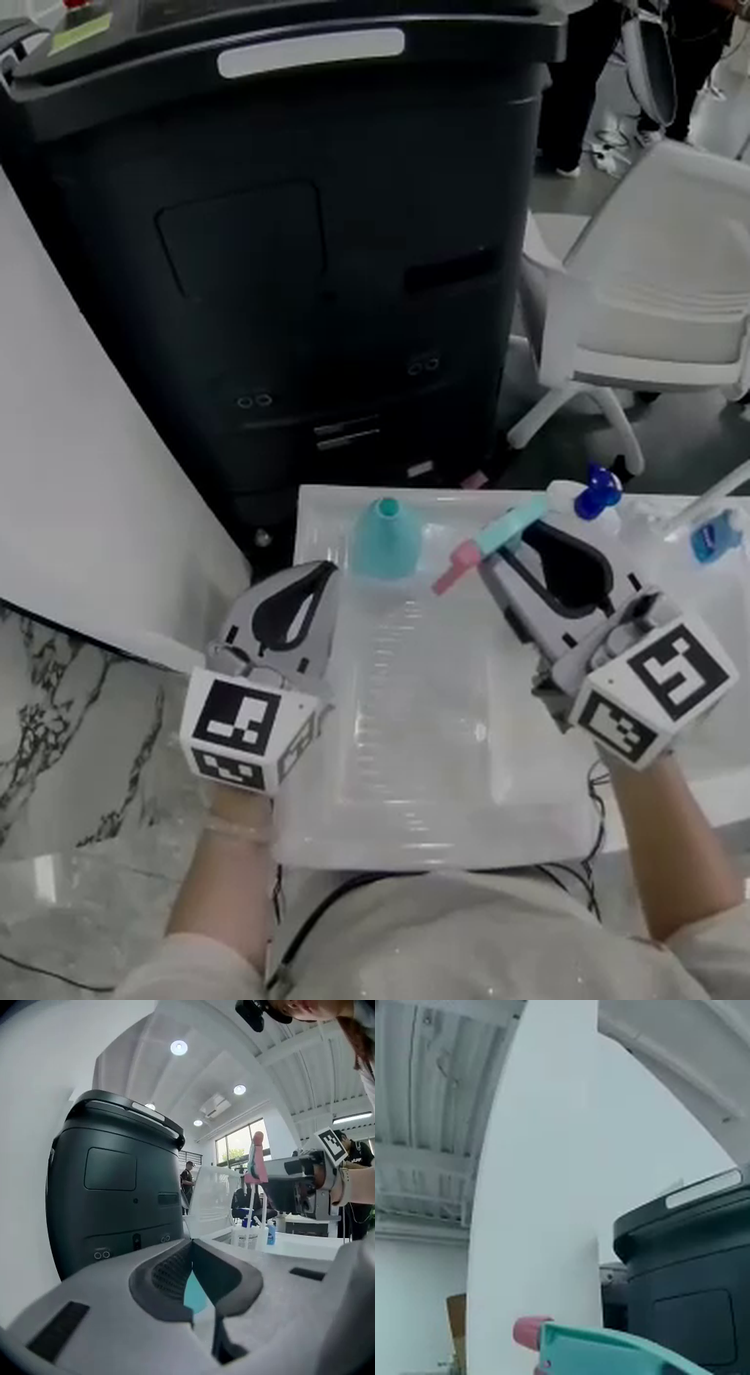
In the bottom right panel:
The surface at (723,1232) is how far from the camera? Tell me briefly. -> 38.0 centimetres from the camera.
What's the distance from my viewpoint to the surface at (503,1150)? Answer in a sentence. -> It's 56.9 centimetres away.
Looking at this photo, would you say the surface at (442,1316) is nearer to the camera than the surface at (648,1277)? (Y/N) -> N.
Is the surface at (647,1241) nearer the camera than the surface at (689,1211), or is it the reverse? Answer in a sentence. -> It looks like the surface at (689,1211) is nearer.
